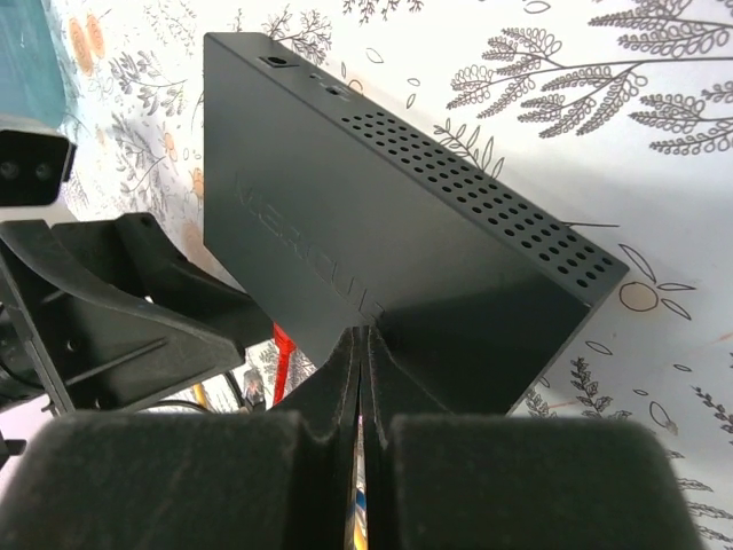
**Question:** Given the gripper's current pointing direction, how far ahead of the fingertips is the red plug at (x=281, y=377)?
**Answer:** Approximately 37 millimetres

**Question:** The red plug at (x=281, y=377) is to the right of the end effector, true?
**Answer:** No

